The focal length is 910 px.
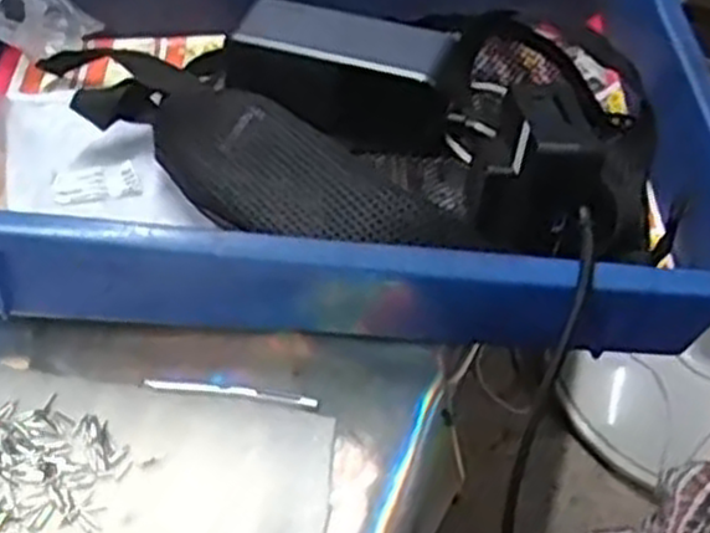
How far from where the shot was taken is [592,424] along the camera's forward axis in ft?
3.53

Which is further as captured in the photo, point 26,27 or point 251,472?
point 26,27

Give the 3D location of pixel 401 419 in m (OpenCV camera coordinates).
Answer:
(0.022, 0.075, 0.445)

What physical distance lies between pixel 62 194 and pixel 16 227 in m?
0.12

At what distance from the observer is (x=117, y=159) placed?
0.54 meters

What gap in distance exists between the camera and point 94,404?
43.0 centimetres

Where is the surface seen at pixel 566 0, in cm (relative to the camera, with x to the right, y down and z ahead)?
(12.9, -16.4, 60.7)

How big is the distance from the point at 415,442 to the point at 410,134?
0.679ft

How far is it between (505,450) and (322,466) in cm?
70.2

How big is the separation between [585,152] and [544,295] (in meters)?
0.08

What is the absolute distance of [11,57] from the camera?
1.941 feet

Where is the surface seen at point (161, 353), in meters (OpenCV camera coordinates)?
(-0.098, 0.044, 0.453)

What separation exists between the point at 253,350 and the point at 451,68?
0.23 metres

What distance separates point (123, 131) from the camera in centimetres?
53.0

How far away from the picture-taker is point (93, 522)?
0.39 m

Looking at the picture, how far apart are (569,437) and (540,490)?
0.250ft

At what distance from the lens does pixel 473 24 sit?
0.59 meters

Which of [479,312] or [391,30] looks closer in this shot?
[479,312]

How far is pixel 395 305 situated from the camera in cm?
44.3

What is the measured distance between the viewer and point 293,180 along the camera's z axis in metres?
0.48
